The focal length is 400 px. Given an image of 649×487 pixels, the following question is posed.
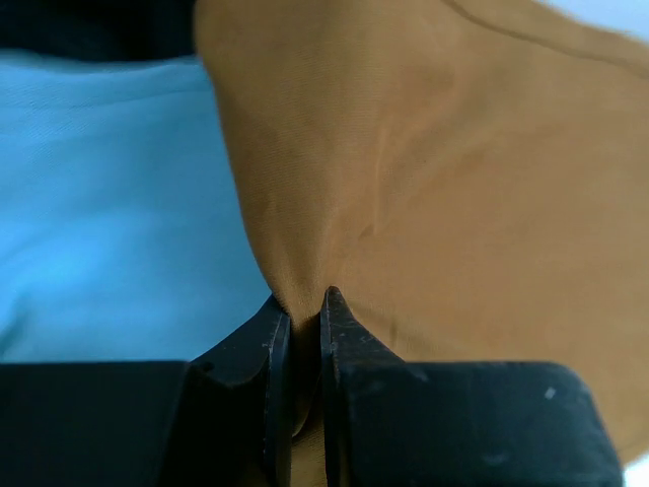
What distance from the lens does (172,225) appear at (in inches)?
8.95

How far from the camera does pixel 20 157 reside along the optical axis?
22.5cm

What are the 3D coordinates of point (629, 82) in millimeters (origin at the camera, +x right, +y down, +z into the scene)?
(226, -124, 293)

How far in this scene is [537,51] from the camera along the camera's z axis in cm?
28.3

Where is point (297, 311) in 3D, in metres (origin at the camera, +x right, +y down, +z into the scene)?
(-0.009, 0.018, 0.114)

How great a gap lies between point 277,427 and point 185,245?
0.174 meters

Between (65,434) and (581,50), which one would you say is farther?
(581,50)

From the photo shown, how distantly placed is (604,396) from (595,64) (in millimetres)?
238

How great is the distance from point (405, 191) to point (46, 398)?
20.4cm

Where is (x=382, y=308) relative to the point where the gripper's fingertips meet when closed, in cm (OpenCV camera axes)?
(3.4, 1.4, 5.1)

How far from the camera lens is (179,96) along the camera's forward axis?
24.5cm

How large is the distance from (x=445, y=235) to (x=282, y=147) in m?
0.115

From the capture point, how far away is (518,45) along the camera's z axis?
0.279 meters

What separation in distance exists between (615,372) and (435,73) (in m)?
0.201

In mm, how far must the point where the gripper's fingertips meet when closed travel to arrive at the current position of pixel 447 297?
97

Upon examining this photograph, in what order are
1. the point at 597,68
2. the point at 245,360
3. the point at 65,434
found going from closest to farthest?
1. the point at 65,434
2. the point at 245,360
3. the point at 597,68

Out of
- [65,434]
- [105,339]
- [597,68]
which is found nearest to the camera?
[65,434]

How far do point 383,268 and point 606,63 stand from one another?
252 millimetres

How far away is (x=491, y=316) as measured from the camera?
0.704ft

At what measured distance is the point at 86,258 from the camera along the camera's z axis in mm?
219

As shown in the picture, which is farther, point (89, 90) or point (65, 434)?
point (89, 90)

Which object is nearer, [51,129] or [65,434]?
[65,434]

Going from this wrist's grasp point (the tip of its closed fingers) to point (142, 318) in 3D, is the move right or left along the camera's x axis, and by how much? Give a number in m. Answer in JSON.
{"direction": "left", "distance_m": 0.095}

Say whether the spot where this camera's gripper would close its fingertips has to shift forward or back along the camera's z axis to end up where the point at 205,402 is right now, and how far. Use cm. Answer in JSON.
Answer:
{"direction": "back", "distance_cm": 10.8}

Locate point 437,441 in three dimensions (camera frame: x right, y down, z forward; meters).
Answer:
(0.008, 0.015, 0.030)

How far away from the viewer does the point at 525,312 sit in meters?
0.219

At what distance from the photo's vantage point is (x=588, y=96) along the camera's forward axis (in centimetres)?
28.3
